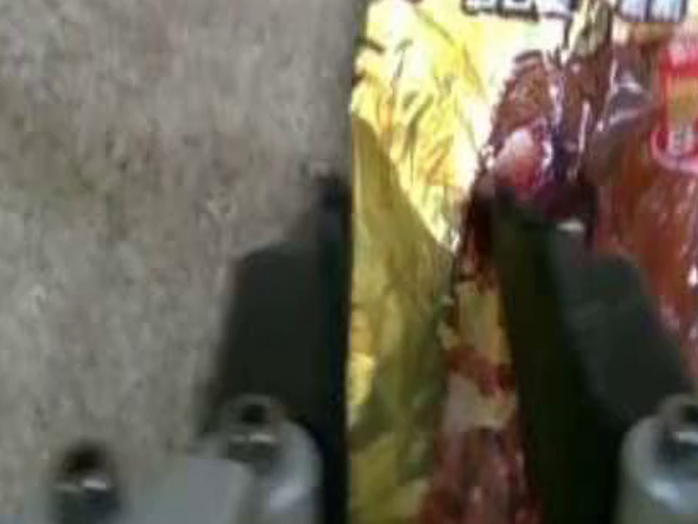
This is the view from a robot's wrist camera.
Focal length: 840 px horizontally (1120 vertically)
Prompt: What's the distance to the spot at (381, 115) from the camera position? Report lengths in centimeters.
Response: 13.5cm

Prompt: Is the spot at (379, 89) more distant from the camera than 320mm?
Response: no

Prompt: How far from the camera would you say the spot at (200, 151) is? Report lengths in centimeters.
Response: 13.6cm

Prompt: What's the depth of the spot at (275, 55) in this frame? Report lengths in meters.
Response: 0.141m

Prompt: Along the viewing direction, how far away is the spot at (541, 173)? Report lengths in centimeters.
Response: 13.3cm

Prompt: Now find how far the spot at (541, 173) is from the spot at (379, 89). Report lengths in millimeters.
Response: 28mm

